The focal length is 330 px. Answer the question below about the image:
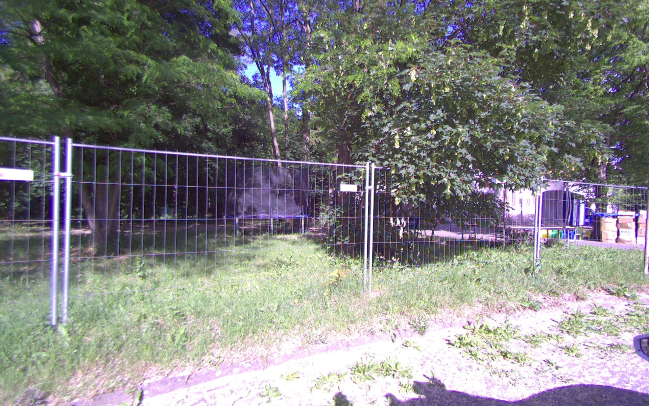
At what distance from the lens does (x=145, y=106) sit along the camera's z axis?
6.47m

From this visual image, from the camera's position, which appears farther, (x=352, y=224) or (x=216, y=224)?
(x=216, y=224)

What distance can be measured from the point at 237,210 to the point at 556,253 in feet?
38.6

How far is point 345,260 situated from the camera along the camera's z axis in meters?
7.20

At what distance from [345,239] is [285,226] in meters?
7.98

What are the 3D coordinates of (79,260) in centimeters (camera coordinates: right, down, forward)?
(-540, 116, 725)

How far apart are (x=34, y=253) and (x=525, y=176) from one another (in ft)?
33.9

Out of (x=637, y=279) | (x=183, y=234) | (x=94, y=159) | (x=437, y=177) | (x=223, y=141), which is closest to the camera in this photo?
(x=437, y=177)

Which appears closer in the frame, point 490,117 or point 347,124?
point 490,117

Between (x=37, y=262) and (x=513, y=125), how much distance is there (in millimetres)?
9278

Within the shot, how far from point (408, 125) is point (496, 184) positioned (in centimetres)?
158

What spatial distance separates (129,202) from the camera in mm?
22446

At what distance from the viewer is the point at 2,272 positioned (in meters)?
6.02

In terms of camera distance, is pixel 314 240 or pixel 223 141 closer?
pixel 314 240

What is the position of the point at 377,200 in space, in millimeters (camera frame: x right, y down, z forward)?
(1068, -111, 7116)

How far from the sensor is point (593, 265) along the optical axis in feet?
21.8

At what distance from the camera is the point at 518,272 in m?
5.78

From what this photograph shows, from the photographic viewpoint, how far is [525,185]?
511 cm

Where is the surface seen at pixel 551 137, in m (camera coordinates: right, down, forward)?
(4.70, -1.36, 6.97)

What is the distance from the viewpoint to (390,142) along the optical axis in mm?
4769

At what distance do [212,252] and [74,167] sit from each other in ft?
12.0

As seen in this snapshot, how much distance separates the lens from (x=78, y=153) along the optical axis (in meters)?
8.24

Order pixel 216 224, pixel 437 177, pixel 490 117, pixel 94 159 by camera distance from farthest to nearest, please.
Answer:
pixel 216 224
pixel 94 159
pixel 490 117
pixel 437 177
